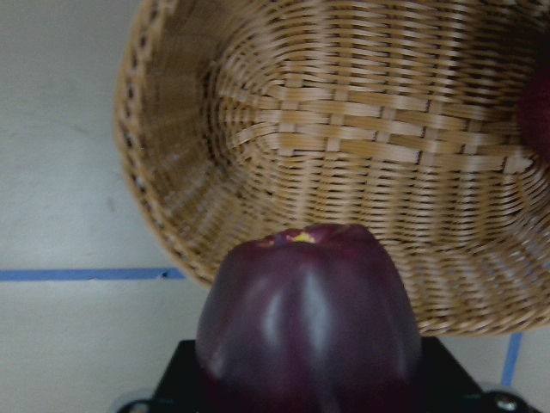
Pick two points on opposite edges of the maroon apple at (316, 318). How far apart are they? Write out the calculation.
Physical span: about 7.5 cm
Edge pixels: (200, 318), (414, 318)
Apparent span = 414 - 200 = 214 px
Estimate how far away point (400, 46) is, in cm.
25.1
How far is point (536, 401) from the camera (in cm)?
36.6
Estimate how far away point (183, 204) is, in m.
0.25
